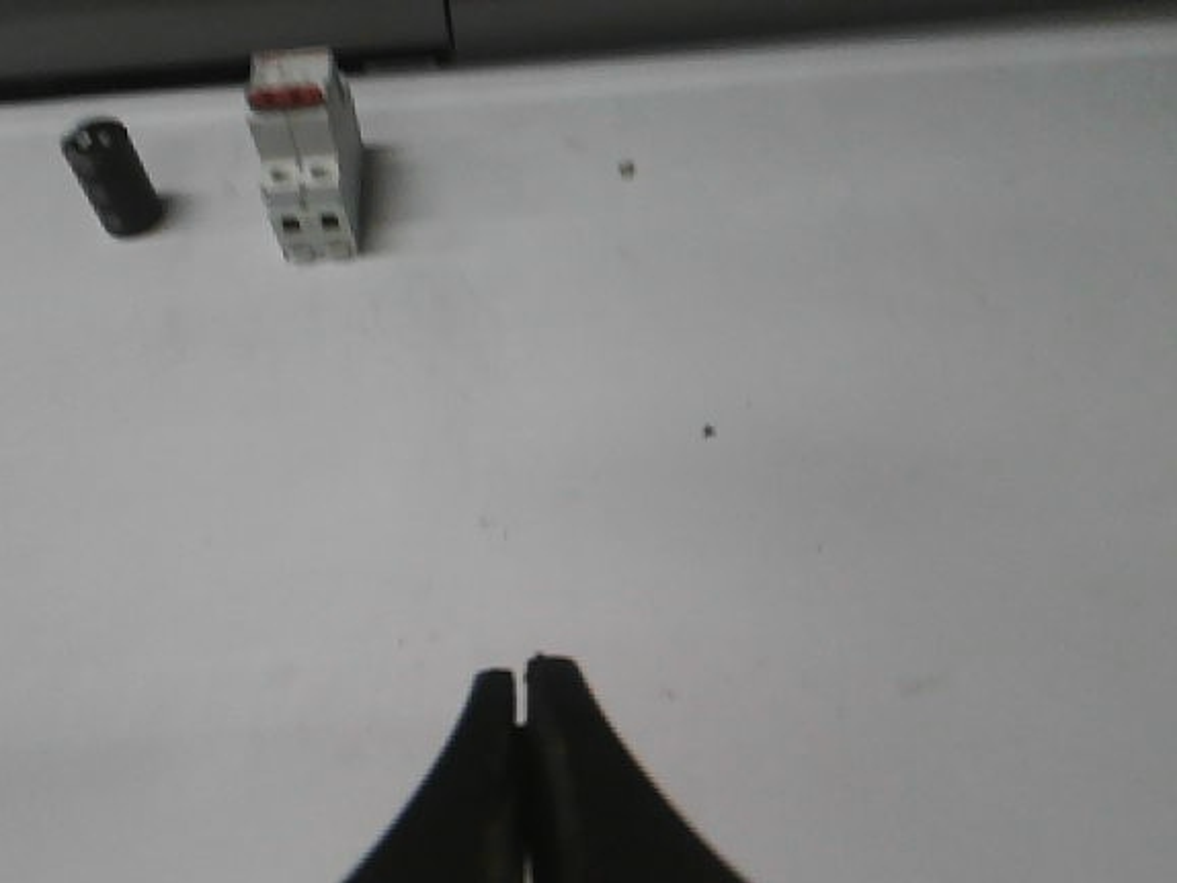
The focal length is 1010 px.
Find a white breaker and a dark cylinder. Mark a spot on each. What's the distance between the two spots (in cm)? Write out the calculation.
White breaker: at (302, 107), depth: about 43.1 cm
Dark cylinder: at (105, 164), depth: about 46.1 cm
Gap in the image plane: about 9.7 cm
Depth gap = 46.1 - 43.1 = 3.0 cm
Total distance = sqrt(gap in the image plane^2 + depth gap^2) = sqrt(9.7^2 + 3.0^2) = 10.2 cm
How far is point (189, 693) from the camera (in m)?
0.354
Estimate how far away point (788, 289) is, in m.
0.446
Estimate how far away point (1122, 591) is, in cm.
35.2
